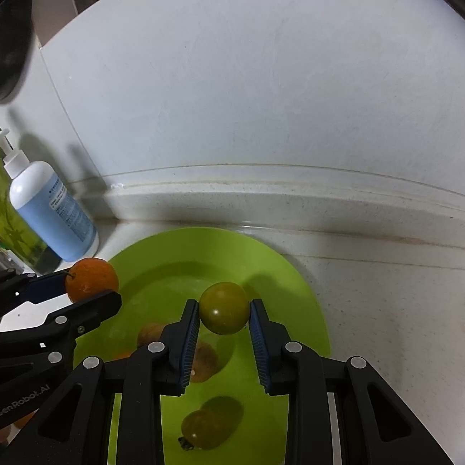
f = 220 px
Input: Should someone behind the camera, looking the same way, grab the small orange fruit at x=90, y=277 with their right or left hand if they want to reach across their body?
Output: right
Input: Because of the small orange fruit at x=90, y=277, which side of the frame is the risky lane, right or left?
Output: left
Input: If the photo were rotated 90 degrees clockwise, would the yellow-green round fruit at x=223, y=306 appear below or above the dish soap bottle at x=40, y=197?
Output: below
Input: Which way should the dish soap bottle at x=40, y=197 be pushed to move it toward the nearest side edge of the photo, left or right?
Output: left
